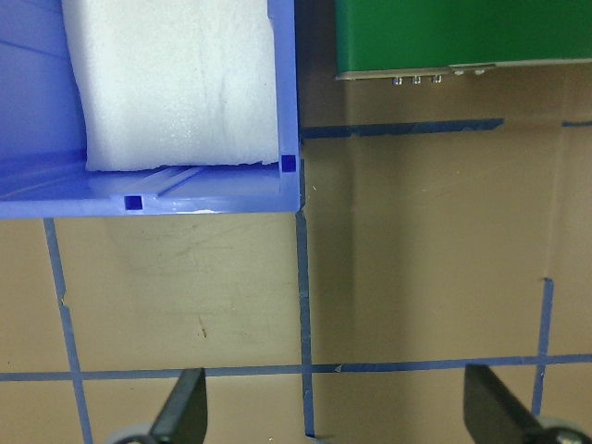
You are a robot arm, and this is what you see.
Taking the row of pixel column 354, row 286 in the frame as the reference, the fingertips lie below it.
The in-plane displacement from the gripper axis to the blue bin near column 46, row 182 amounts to 20 centimetres left and 7 centimetres up.
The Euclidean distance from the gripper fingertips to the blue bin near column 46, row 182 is 26 centimetres.
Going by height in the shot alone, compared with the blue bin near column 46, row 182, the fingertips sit lower.
